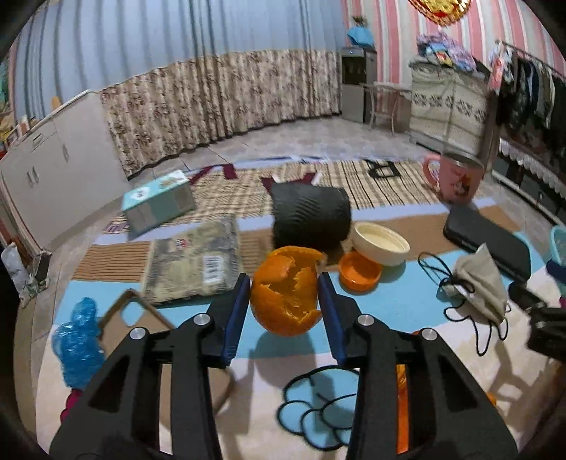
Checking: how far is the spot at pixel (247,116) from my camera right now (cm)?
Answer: 220.3 centimeters, roughly.
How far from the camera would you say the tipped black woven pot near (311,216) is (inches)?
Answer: 7.5 inches, roughly.
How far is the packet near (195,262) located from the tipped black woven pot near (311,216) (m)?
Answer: ~0.124 meters
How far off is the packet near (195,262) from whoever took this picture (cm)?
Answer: Depth: 20.7 centimeters.
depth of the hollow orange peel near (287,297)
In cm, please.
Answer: Roughly 10.6 centimeters.
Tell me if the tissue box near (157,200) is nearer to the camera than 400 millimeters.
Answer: Yes
